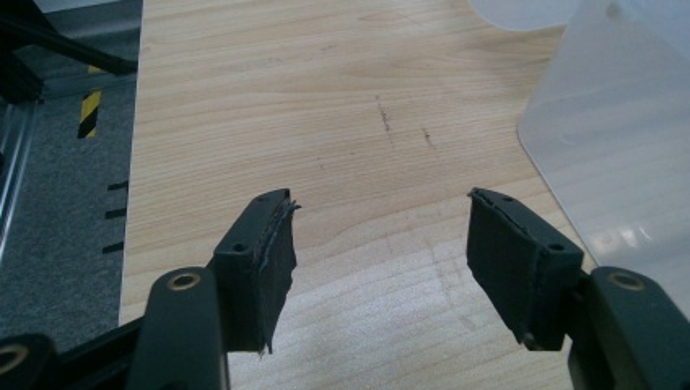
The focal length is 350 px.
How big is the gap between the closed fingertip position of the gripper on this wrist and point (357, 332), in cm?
6.5

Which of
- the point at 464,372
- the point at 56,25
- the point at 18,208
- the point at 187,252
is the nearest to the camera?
the point at 464,372

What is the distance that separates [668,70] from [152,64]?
0.908ft

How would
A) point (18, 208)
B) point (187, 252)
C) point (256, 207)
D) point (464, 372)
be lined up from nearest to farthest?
point (256, 207) → point (464, 372) → point (187, 252) → point (18, 208)

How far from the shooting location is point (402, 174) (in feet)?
0.631

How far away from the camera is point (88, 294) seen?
30.25 inches

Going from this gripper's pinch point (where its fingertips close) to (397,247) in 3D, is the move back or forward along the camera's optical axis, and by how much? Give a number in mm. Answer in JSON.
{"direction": "forward", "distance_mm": 58}

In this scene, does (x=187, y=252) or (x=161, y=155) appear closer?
(x=187, y=252)

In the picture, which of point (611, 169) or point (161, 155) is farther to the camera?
point (161, 155)

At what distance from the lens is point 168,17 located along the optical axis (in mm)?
270

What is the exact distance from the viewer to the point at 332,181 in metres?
0.192

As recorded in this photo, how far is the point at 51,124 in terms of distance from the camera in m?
1.025

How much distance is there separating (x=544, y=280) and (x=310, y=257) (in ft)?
0.378

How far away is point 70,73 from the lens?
112.6 cm

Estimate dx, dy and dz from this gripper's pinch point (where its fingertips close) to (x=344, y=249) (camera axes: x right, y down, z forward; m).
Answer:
(-0.010, 0.019, 0.058)

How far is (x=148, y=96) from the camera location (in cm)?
22.8

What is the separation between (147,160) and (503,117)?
211 millimetres

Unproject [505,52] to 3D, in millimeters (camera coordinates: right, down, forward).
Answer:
(109, -97, 239)

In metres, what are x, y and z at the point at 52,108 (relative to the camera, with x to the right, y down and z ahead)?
(-0.883, -0.261, 1.056)

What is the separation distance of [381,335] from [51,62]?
1.492 meters

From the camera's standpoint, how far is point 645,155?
0.434 feet

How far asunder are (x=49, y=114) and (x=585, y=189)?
134.9 cm

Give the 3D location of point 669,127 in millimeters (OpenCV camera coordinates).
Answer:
(111, -23, 120)

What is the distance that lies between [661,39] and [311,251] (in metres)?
0.153

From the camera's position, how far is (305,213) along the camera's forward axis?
18.3 cm

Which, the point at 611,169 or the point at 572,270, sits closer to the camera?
the point at 572,270

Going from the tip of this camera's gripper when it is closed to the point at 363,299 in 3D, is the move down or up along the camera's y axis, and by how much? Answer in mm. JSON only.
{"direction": "down", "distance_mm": 40}
